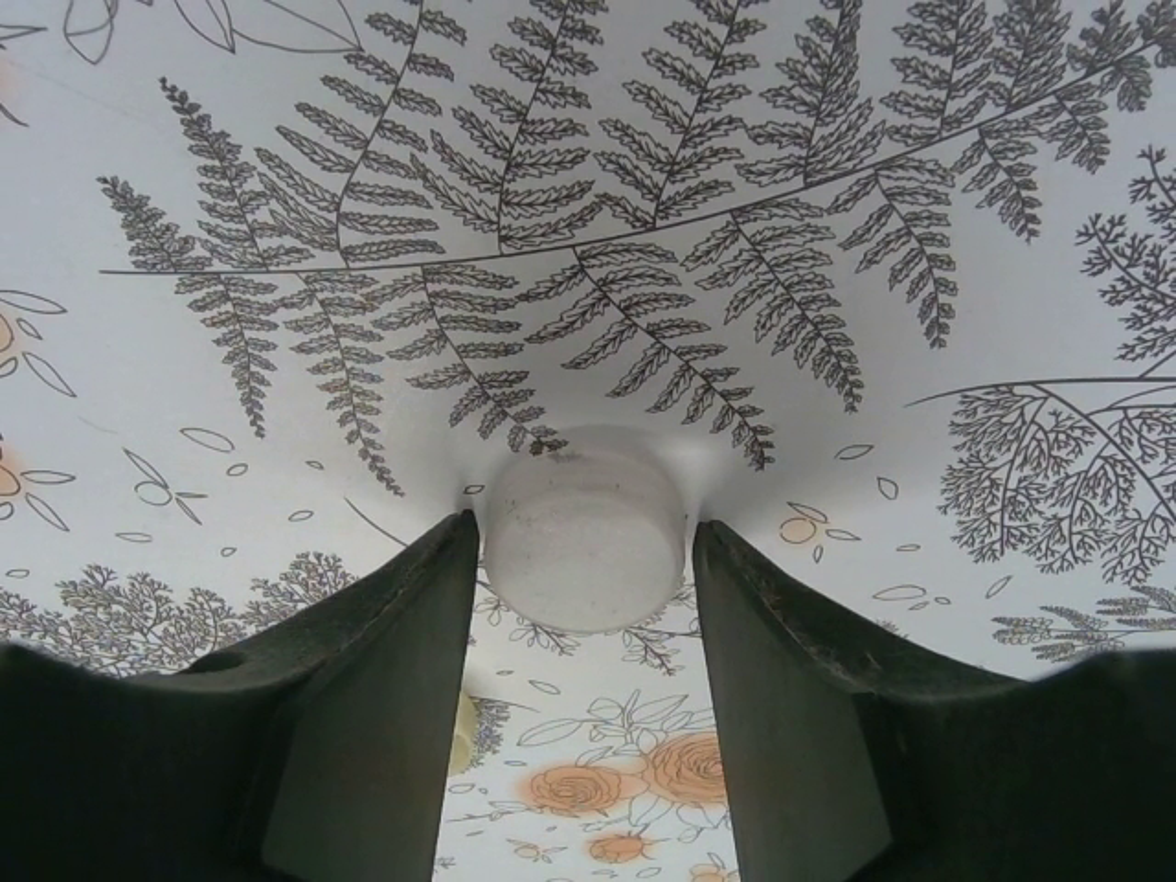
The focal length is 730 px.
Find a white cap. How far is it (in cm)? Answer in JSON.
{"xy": [585, 530], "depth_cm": 13.3}
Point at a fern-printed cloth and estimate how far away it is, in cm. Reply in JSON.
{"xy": [607, 221], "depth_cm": 11.2}
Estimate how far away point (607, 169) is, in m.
0.107
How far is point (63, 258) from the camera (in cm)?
11.6
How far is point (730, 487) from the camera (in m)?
0.143
